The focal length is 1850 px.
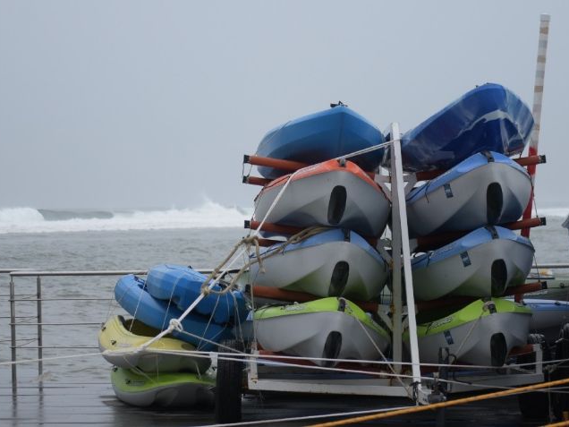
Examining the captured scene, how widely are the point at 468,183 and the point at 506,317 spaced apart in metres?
1.19

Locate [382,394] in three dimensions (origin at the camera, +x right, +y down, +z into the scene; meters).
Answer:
(0.57, 1.05, 10.75)

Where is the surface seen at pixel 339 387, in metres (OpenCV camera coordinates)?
(0.33, 1.04, 11.09)

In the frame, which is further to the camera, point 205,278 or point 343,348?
point 205,278

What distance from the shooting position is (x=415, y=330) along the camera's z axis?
10765 mm

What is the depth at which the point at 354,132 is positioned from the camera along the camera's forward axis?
43.3ft

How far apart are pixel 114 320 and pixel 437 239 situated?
8.72ft

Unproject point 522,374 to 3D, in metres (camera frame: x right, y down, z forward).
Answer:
(1.50, 1.01, 11.66)

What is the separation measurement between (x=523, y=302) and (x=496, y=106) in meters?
1.66

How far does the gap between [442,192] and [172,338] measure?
7.06 ft

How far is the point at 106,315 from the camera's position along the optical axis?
1058 inches

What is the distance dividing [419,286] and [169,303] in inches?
68.5

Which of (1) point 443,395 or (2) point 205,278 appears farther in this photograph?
(2) point 205,278

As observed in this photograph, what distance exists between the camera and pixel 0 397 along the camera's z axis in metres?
13.8

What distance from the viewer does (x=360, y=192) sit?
1200cm

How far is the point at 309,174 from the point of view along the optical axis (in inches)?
472

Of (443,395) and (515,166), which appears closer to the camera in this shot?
(443,395)

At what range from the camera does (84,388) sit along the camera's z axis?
48.4 feet

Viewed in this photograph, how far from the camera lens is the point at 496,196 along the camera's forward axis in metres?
12.0

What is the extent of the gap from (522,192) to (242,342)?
2111 millimetres

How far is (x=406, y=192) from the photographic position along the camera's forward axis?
1375 centimetres
